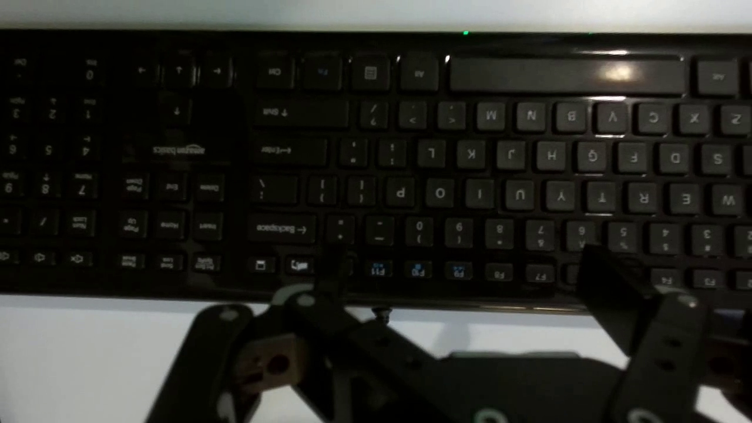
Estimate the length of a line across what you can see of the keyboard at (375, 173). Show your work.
Actual span ≈ 13.5 cm
Edge pixels: (375, 304), (376, 33)
Span in pixels = √((376 - 375)² + (304 - 33)²) = 271 px
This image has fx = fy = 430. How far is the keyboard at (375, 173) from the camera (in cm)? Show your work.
Depth = focal length · actual span / span in pixels = 430 · 13.5 / 271 = 21.4 cm
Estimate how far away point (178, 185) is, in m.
0.214
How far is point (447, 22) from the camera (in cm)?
22.4
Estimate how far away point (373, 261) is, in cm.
20.7
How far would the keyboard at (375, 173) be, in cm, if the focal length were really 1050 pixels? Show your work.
Depth = focal length · actual span / span in pixels = 1050 · 13.5 / 271 = 52.3 cm
